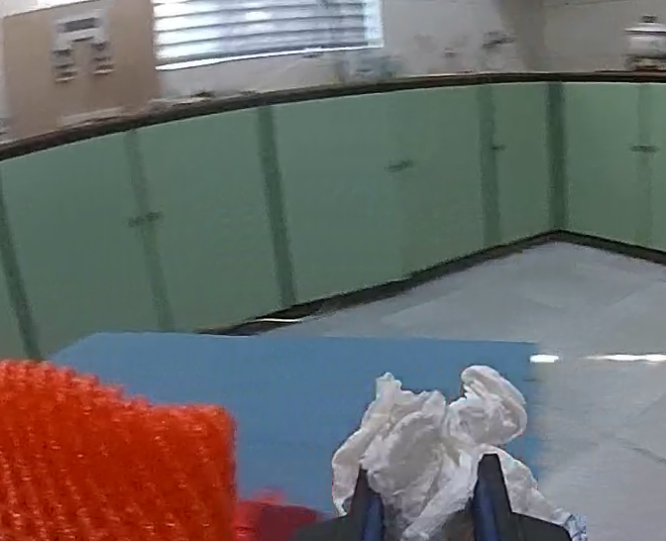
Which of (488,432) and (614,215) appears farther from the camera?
(614,215)

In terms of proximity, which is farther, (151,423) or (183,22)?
(183,22)

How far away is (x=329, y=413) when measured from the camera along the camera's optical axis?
479 millimetres

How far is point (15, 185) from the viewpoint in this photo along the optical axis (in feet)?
5.001

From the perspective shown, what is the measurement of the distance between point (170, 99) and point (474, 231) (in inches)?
48.96

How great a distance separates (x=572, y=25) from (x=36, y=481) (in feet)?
10.613

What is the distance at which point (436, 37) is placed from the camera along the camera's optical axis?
2665mm

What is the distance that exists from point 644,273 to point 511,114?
0.828m

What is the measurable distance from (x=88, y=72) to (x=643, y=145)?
6.524 ft

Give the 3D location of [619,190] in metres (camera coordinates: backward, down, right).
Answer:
(-2.242, -0.338, 1.137)

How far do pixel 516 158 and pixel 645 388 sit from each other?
1.310 metres

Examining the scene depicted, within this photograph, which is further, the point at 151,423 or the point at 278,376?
the point at 278,376

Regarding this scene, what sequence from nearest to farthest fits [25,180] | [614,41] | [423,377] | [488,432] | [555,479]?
1. [488,432]
2. [423,377]
3. [555,479]
4. [25,180]
5. [614,41]

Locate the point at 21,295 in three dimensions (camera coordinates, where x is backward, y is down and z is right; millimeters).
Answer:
(-1588, 55, -901)

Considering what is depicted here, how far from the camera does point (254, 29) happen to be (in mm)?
2272

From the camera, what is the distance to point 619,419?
47.67 inches

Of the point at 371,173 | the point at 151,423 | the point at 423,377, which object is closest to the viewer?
the point at 151,423

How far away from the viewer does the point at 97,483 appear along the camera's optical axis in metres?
0.142

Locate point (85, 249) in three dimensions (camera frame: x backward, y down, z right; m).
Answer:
(-1.667, -0.070, -0.720)

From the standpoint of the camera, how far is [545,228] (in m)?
2.545

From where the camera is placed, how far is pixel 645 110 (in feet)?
6.700

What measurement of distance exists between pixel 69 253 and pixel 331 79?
1.253 metres

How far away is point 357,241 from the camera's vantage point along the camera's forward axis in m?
2.088
